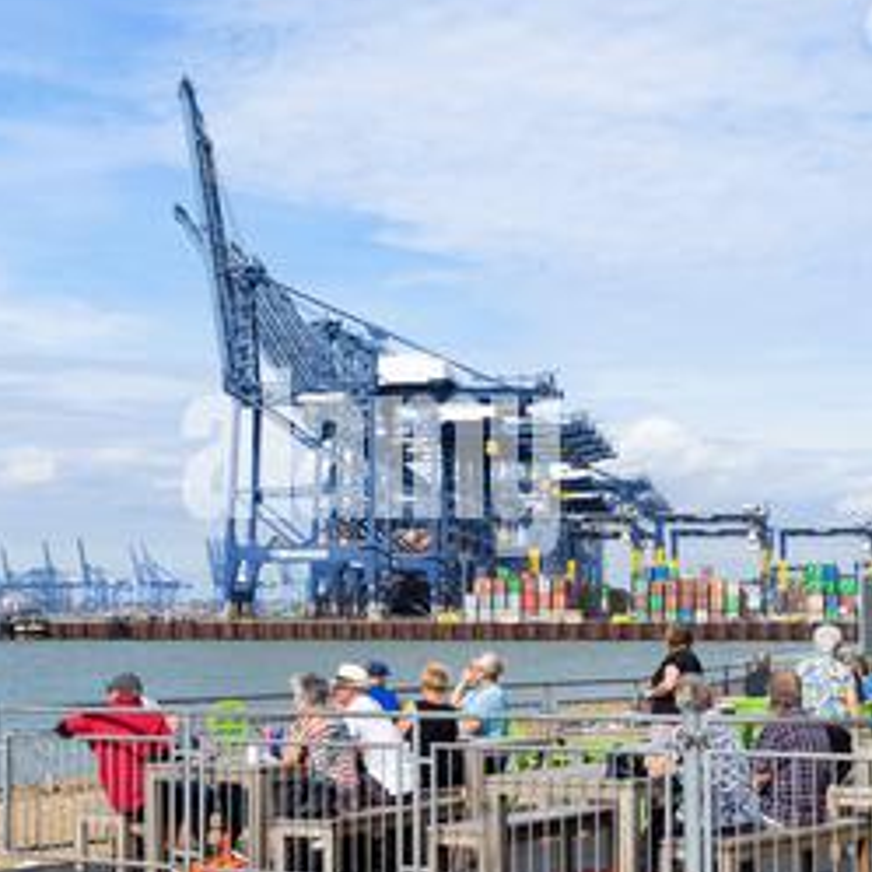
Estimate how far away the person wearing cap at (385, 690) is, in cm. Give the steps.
Endpoints: (371, 660), (389, 713)
Physical size ~ 36.5 cm
Size in the image = sqrt((389 - 371)**2 + (713 - 660)**2) = 56 px
Focal length ~ 2120 px
Depth = focal length * physical size / size in the image = 2120 * 36.5 / 56 = 1381.8 cm
